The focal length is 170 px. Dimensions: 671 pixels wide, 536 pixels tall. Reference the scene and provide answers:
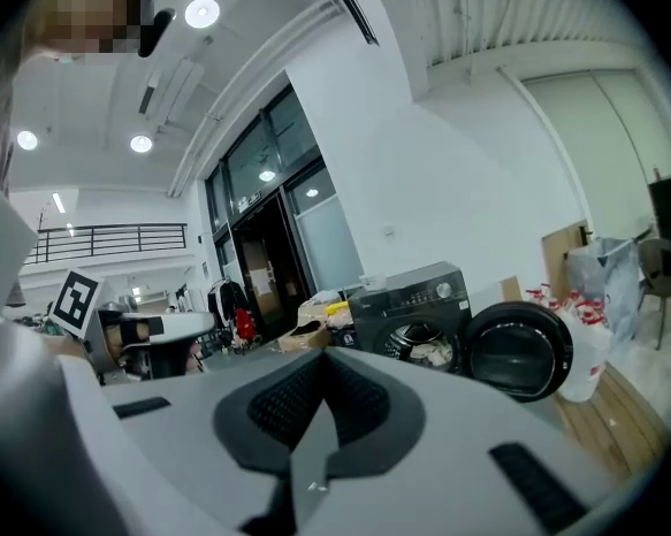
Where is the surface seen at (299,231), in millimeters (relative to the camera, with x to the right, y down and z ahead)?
(-537, -549, 2542)

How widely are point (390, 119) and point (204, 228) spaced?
4549mm

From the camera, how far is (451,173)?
125.5 centimetres

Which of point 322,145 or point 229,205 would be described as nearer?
point 322,145

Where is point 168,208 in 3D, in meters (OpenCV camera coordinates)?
(-4.986, -1.763, 3.719)

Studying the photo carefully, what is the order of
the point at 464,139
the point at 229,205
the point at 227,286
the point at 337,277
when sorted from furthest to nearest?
the point at 229,205, the point at 227,286, the point at 337,277, the point at 464,139

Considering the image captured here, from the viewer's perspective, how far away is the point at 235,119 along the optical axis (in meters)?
2.54

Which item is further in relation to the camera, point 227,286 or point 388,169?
point 227,286

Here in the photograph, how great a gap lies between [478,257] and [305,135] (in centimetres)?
287.9

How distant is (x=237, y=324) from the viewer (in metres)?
2.87

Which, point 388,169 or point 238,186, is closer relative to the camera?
point 388,169

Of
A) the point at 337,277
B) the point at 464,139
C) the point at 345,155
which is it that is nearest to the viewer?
the point at 464,139

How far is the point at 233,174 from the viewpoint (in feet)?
11.13

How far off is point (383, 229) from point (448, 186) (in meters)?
0.70

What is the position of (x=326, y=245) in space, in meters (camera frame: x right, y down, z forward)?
(-0.126, -0.310, 2.371)

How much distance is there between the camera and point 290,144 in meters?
2.52

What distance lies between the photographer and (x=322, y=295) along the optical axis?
2.11 metres

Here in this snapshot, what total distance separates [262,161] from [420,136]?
2821mm

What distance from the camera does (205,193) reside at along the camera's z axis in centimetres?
383.0

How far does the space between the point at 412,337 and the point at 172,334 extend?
143.9 cm

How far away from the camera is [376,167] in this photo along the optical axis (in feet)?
5.09

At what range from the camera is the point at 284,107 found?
246.7 cm

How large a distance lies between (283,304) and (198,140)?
14.305 ft
